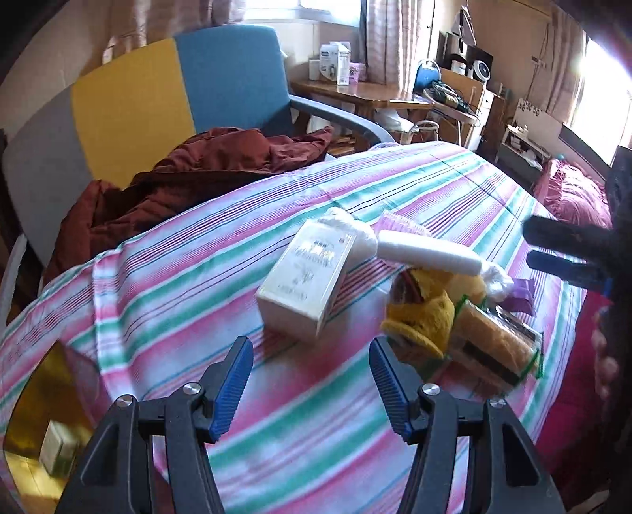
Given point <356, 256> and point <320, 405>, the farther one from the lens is point <356, 256>.
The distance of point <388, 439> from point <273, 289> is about 153 millimeters.
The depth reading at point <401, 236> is 195 millimeters.
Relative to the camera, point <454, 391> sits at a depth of 177 millimeters.
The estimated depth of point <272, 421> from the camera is 166 millimeters.
